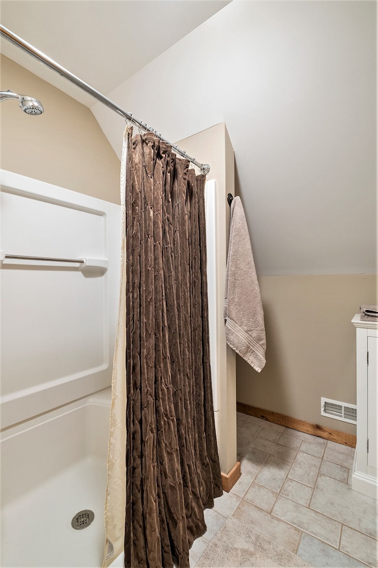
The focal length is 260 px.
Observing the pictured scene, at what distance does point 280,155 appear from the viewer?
157cm

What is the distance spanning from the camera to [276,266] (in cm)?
223

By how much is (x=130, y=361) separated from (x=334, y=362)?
173 centimetres

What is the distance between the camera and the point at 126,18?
1293 mm

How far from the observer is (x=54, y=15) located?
1.29 meters

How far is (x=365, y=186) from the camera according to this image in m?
1.52

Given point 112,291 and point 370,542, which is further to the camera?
point 112,291

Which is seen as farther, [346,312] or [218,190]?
[346,312]

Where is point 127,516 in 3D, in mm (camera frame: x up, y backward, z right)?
(-886, -998, -235)

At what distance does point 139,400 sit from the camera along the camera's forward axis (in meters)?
1.00

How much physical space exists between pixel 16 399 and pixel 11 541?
59 cm

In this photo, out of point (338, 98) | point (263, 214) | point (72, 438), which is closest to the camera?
point (338, 98)

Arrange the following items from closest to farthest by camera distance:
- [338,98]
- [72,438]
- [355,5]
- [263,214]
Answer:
[355,5] → [338,98] → [72,438] → [263,214]

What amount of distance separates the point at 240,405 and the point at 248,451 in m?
0.63

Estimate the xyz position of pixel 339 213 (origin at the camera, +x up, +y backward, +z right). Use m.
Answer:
(0.46, -1.69, 0.97)

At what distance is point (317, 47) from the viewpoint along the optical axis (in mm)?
1194

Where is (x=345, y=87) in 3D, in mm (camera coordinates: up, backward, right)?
(940, -1258, 750)

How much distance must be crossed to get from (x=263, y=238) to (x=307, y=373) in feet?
3.78

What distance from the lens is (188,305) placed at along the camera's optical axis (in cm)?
128

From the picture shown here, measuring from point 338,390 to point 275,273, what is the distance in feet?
3.37

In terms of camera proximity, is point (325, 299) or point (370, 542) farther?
point (325, 299)

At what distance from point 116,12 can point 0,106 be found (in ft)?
2.73

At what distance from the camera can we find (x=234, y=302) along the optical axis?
1468 mm
